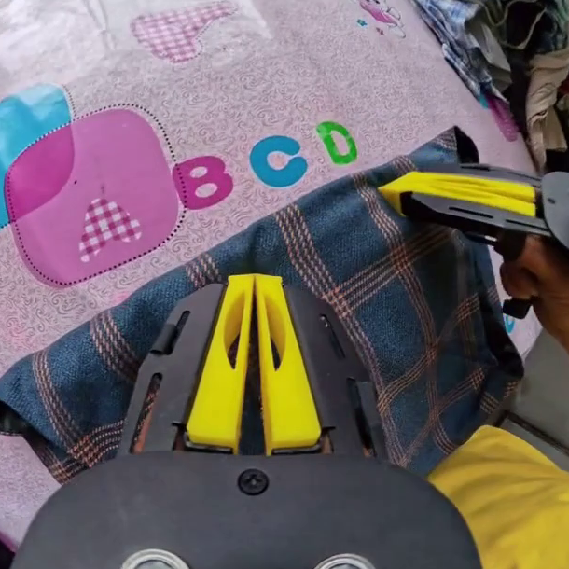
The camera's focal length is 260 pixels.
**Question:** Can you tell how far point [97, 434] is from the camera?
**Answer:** 12.4 centimetres

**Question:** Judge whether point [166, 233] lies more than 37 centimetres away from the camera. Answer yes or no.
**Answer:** no

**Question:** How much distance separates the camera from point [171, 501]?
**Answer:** 4.0 centimetres

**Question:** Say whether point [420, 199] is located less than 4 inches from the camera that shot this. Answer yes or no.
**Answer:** no

